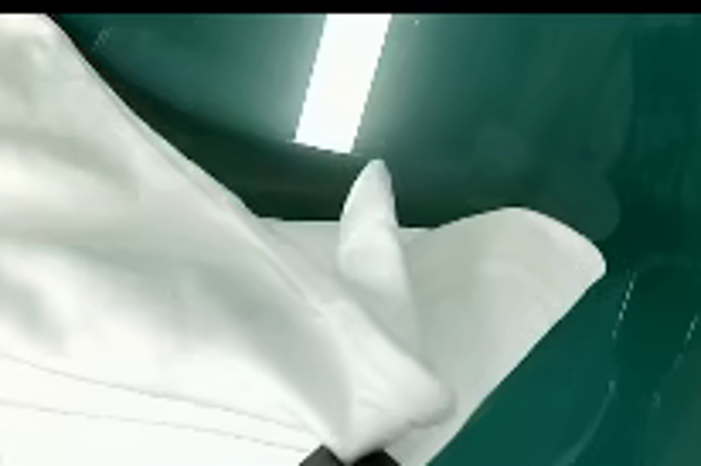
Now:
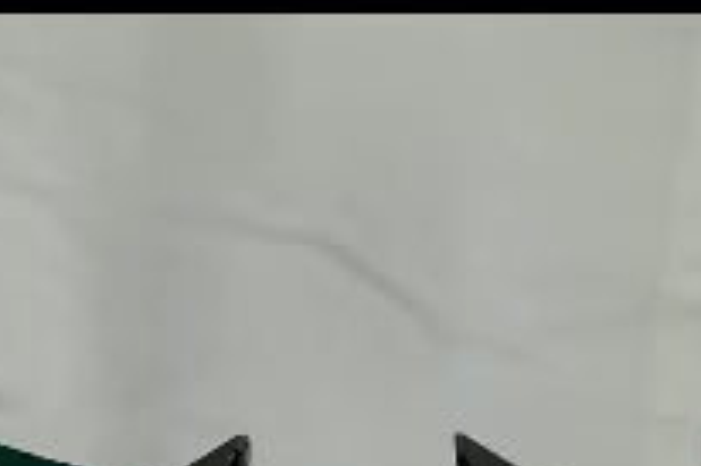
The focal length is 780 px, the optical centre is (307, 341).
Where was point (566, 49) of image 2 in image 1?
out of view
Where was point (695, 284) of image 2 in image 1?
out of view
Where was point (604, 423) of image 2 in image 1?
out of view
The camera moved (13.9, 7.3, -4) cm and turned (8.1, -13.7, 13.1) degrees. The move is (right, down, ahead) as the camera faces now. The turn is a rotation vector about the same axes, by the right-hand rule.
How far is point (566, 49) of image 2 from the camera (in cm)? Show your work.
Match in image 1: out of view, so can't triangulate
Depth ≈ 26.0 cm
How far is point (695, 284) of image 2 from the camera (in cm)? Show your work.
Match in image 1: out of view, so can't triangulate
Depth ≈ 25.9 cm
